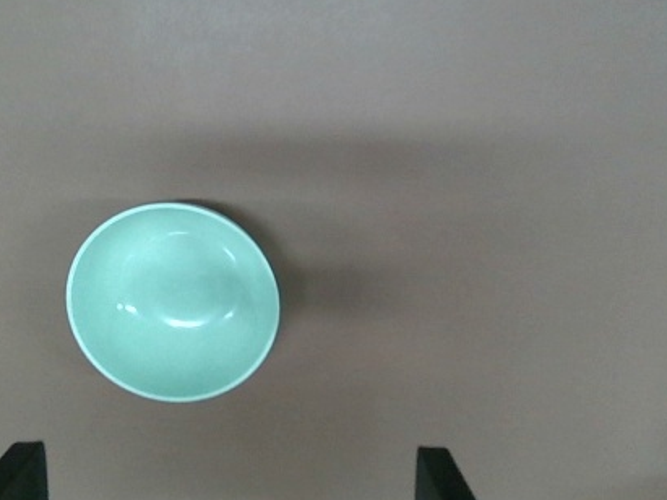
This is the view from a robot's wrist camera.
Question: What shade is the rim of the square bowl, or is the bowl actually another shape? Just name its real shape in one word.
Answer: Round

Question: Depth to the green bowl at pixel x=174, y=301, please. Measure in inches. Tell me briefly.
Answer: I'd estimate 17 inches.

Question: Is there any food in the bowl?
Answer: No, it's empty.

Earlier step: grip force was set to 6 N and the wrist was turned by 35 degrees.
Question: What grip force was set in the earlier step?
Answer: The grip force was set to 6 N.

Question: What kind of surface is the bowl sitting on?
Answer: A plain, grey-brown flat surface

